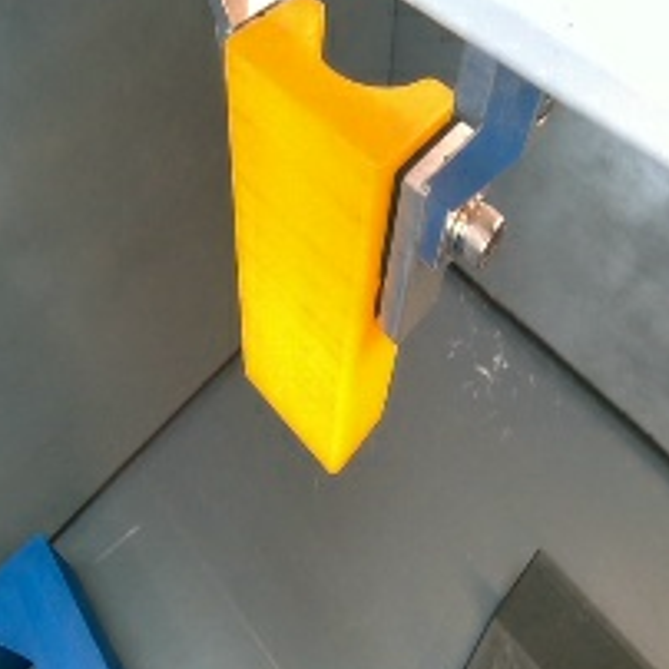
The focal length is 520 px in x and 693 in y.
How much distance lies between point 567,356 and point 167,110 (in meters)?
0.302

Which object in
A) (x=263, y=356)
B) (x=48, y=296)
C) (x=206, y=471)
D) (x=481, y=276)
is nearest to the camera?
(x=263, y=356)

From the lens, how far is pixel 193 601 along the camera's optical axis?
0.971 ft

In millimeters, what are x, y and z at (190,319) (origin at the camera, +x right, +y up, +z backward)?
(-96, 7, -338)

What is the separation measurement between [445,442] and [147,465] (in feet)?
0.650

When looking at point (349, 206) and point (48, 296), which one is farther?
point (48, 296)

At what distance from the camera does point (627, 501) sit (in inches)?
13.84

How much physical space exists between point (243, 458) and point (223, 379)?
0.048m

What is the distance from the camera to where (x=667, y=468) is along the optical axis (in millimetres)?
364

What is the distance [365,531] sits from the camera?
1.065ft

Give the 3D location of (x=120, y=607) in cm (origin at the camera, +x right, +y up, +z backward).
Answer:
(-12.4, -11.9, -29.0)

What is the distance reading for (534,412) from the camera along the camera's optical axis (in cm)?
37.3

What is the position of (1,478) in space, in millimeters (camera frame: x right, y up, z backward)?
(-186, -61, -275)

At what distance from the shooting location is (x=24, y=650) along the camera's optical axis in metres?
0.231

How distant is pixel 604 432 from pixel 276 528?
0.764 ft

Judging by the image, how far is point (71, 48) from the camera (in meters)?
0.283

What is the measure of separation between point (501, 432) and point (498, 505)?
40mm

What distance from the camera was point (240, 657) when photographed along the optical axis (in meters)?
0.286

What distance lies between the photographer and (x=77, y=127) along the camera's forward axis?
0.945 feet

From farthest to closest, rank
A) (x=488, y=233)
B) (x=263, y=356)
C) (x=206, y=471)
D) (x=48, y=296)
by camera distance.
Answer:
(x=206, y=471) → (x=48, y=296) → (x=263, y=356) → (x=488, y=233)

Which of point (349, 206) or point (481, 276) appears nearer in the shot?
point (349, 206)

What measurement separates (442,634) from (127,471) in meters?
0.207

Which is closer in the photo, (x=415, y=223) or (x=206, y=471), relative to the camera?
(x=415, y=223)
